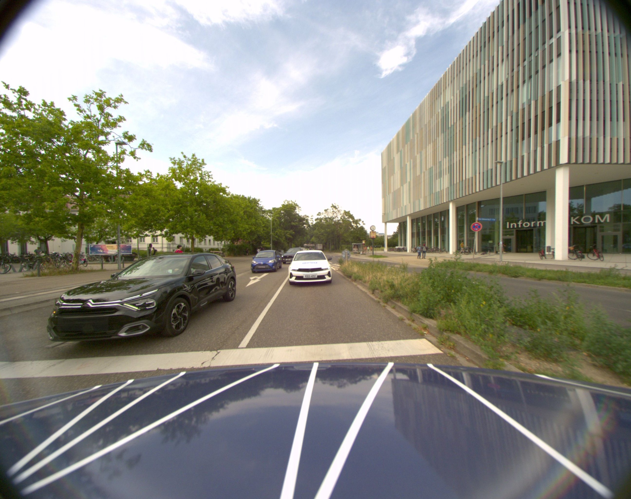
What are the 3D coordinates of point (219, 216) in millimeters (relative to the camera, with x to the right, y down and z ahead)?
(-11332, -4093, 25910)

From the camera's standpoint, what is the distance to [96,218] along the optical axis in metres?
11.3

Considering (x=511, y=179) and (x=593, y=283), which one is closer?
(x=593, y=283)

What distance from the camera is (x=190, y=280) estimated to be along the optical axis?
459cm

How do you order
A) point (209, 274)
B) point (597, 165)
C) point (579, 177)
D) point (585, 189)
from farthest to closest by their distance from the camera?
1. point (585, 189)
2. point (579, 177)
3. point (597, 165)
4. point (209, 274)

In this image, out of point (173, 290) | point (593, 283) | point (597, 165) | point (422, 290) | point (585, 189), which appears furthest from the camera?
point (585, 189)

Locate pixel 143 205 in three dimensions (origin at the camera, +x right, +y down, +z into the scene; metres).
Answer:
(-10.25, -2.77, 13.11)

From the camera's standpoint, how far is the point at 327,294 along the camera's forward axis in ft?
26.3

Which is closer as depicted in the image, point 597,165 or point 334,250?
point 597,165

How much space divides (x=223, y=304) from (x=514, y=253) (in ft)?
122

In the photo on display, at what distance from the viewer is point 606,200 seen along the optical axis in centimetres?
2424

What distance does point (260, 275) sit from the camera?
14316 millimetres

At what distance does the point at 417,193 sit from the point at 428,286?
43.0 metres

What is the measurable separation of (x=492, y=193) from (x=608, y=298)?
27.4 m

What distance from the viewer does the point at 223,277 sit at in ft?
20.8

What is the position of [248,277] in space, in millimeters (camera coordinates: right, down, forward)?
(-4212, 1564, 13759)

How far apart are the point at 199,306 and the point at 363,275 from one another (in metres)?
6.36

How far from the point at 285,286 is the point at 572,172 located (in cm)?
2914

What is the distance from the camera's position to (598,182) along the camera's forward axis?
24.4 metres

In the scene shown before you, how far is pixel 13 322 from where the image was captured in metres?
5.48

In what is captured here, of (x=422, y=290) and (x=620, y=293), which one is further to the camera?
(x=620, y=293)

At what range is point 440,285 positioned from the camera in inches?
200

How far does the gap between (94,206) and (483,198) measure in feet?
136
